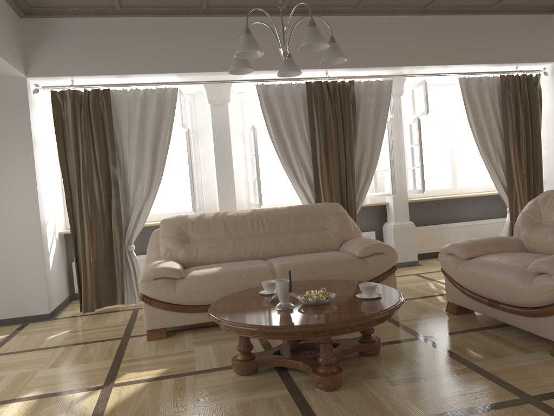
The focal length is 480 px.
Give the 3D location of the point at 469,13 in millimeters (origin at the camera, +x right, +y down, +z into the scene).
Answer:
(2157, -2175, 5380)

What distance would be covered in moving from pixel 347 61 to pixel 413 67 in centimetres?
80

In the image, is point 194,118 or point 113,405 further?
point 194,118

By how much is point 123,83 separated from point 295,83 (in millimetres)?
1787

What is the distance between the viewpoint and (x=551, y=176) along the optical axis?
5.90 m

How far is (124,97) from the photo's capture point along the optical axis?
4863mm

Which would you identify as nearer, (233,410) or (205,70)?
(233,410)

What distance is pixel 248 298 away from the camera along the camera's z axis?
302 cm

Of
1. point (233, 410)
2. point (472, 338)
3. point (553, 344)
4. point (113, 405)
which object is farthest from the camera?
point (472, 338)

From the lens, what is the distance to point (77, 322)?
14.4 feet

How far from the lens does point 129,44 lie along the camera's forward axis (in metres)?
4.69

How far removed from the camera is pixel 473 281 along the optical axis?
333 cm

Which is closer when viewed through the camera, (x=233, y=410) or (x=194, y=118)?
(x=233, y=410)

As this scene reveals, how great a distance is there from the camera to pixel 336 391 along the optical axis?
8.10ft

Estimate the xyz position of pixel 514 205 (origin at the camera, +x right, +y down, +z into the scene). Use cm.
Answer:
(282, -4, 569)

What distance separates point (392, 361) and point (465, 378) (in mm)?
444

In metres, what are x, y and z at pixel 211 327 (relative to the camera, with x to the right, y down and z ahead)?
(-0.53, 0.96, 3.87)

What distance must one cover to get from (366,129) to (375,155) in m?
0.30

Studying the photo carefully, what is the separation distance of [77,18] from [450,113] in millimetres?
4707

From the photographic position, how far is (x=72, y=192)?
475cm

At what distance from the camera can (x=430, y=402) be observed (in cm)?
227

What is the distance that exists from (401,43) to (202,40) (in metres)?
2.16

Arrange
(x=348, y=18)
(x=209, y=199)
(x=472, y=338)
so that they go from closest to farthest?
(x=472, y=338)
(x=348, y=18)
(x=209, y=199)
